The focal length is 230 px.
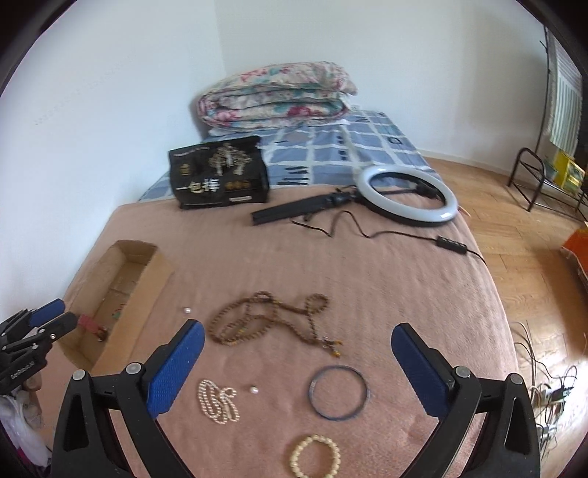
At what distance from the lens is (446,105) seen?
1028 mm

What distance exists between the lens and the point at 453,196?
42.8cm

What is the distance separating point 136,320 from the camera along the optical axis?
0.928 feet

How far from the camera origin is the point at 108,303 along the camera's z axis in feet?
1.08

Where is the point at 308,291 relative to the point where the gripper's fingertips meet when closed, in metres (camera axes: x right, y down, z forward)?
(0.017, 0.017, 0.200)

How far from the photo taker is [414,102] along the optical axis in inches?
42.70

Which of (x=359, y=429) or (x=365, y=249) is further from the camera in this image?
(x=365, y=249)

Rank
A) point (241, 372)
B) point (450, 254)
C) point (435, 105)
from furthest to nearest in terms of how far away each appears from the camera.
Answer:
point (435, 105) → point (450, 254) → point (241, 372)

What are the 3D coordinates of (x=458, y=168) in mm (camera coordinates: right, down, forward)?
(1198, -639, 1261)

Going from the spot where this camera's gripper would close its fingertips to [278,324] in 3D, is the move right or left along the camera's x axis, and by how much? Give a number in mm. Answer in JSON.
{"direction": "left", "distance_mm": 25}

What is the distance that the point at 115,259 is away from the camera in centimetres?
37.6

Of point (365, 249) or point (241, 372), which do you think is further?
point (365, 249)

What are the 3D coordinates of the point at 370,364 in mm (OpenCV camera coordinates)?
(93, 134, 245)

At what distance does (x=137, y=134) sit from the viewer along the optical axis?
0.58 m

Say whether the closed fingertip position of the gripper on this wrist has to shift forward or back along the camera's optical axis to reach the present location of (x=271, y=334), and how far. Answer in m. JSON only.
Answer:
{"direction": "forward", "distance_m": 0.158}

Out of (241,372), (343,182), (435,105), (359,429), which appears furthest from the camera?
(435,105)

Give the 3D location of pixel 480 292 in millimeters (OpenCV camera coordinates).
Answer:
(311, 63, 282)

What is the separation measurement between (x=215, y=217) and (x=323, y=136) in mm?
597

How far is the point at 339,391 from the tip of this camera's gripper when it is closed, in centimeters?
16.4

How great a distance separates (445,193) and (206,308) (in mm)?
567

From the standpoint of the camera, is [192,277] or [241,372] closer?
[241,372]

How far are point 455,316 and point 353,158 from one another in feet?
1.85

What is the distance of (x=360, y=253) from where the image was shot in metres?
0.37

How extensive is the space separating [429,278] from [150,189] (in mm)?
883

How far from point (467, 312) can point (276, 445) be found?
319 millimetres

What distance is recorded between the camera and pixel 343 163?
63.6 cm

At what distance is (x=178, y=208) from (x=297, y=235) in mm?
337
